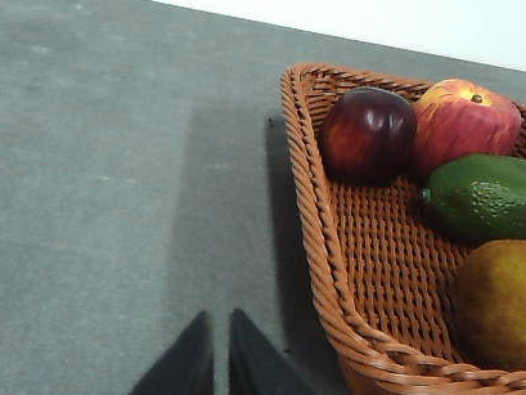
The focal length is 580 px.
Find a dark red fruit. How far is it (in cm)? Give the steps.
Position in the image: (367, 134)
Edge pixels: (360, 183), (375, 88)
Apparent size = √((375 − 360)² + (183 − 88)²) = 96 px
Real size ≈ 6.3 cm
Depth = focal length × real size / apparent size = 580 × 6.3 / 96 = 38.1 cm
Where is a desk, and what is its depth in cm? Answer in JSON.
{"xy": [8, 200], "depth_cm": 32.6}
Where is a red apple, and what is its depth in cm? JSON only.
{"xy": [463, 124], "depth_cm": 37.1}
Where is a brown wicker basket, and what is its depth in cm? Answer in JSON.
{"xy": [382, 350], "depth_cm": 20.3}
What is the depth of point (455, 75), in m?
0.676
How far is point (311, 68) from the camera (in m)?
0.427
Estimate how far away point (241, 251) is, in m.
0.326
